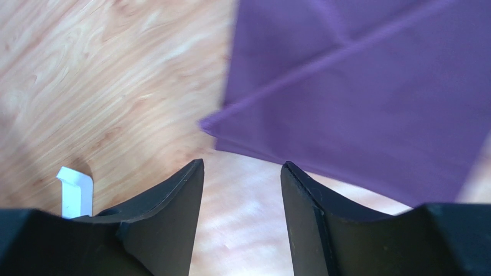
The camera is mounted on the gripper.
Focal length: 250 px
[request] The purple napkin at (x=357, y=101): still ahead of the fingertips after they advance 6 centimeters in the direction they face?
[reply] yep
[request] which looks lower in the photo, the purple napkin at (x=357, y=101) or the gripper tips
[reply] the gripper tips
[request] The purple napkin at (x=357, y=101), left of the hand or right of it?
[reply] right
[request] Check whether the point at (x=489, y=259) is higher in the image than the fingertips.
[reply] nope
